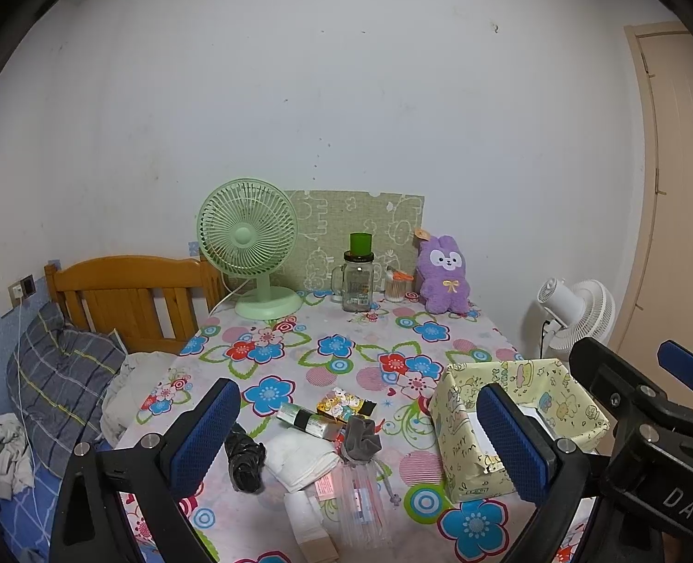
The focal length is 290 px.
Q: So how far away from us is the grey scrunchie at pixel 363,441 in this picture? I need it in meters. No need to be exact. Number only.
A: 0.28
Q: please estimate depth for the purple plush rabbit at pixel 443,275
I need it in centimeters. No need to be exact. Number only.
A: 70
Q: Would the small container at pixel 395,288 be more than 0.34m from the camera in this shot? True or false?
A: true
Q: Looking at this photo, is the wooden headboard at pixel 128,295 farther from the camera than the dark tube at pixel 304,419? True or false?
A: true
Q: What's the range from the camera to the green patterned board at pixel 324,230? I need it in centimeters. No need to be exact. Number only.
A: 78
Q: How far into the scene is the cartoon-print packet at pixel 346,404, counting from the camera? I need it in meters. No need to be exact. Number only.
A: 0.38
